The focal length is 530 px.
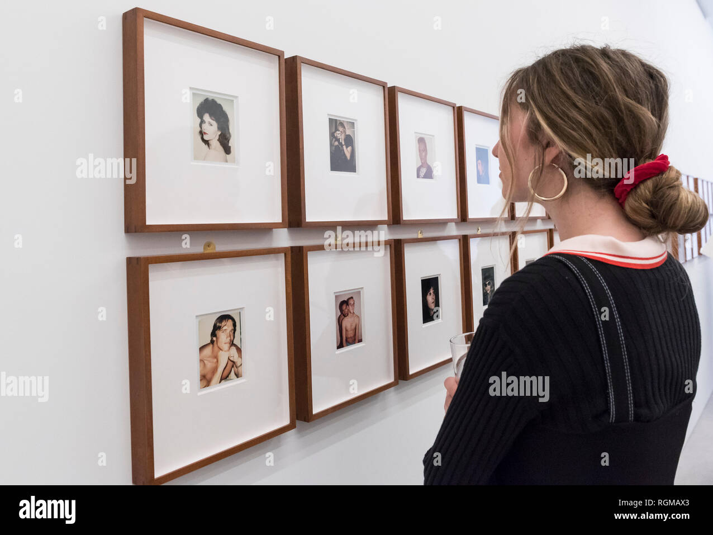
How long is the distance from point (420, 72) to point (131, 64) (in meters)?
0.75

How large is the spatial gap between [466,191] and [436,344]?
1.33ft

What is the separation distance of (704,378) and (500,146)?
351 centimetres

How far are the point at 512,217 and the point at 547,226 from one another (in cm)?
30

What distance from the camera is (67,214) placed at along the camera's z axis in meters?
0.64

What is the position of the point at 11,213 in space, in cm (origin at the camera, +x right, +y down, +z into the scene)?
(-39, -6, 59)

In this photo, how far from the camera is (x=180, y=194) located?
2.38 feet

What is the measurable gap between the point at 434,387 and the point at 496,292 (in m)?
0.72

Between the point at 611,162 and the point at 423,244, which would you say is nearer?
the point at 611,162

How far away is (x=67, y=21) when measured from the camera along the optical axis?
0.64 m

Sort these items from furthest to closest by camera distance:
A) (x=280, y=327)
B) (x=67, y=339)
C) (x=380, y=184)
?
(x=380, y=184) > (x=280, y=327) > (x=67, y=339)

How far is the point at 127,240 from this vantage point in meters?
0.69

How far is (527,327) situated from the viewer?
0.57m

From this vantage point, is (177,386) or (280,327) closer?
(177,386)

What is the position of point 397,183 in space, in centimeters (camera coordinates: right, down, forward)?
(9, -18, 112)

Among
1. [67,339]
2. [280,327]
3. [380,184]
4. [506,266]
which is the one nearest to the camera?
[67,339]

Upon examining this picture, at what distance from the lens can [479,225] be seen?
4.82 ft

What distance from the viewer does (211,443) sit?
770mm

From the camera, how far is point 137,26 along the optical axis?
671 mm

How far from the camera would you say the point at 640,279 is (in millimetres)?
602

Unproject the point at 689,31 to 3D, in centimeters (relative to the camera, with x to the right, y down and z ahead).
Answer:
(222, -158, 354)

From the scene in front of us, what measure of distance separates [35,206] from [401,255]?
27.9 inches
